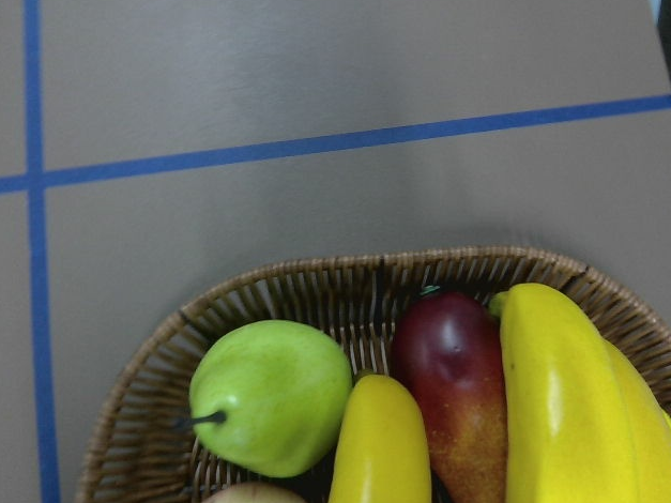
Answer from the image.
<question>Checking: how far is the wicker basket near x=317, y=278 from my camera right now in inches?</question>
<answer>~9.5 inches.</answer>
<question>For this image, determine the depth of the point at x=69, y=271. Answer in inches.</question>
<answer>~11.2 inches.</answer>
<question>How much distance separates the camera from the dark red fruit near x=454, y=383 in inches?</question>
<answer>~8.1 inches.</answer>
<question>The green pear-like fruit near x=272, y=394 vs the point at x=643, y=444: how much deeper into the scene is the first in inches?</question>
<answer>~1.4 inches.</answer>
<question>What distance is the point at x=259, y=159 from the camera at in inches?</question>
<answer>~11.7 inches.</answer>
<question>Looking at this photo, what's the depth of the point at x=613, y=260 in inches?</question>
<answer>~11.2 inches.</answer>
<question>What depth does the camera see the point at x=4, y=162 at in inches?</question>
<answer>~11.6 inches.</answer>
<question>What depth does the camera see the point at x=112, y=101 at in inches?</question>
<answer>~11.9 inches.</answer>
